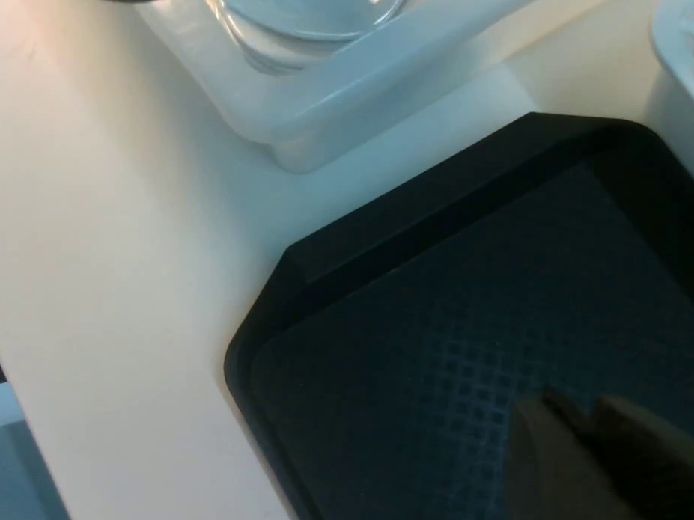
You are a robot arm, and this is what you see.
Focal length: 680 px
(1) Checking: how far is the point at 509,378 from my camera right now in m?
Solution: 0.399
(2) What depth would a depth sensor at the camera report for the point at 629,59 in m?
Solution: 0.465
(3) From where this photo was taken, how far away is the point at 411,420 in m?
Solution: 0.392
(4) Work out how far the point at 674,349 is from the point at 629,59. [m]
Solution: 0.195
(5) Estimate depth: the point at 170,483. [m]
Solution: 0.381
